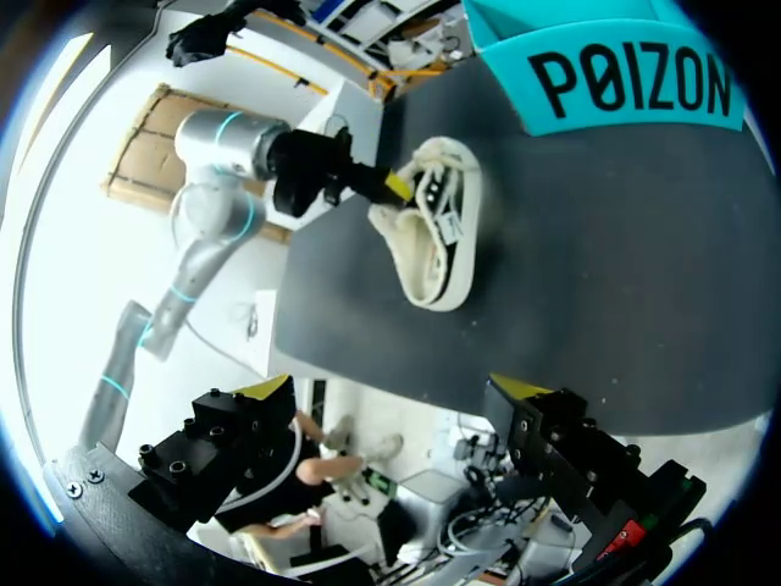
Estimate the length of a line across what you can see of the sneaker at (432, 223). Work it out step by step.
Physical size ~ 13.8 cm
Endpoints: (368, 216), (476, 228)
Size in the image = sqrt((476 - 368)**2 + (228 - 216)**2) = 109 px
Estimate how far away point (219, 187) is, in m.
0.295
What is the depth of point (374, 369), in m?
0.404
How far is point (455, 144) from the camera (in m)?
0.319
